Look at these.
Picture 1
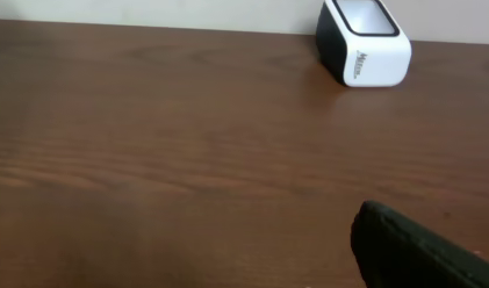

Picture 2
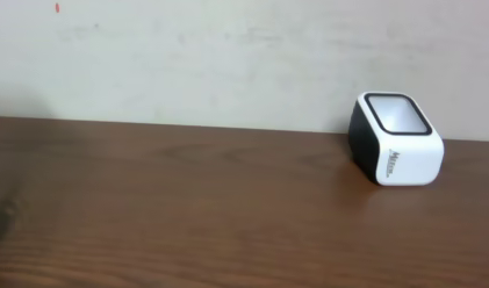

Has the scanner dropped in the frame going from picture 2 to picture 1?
no
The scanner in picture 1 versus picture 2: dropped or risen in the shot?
risen
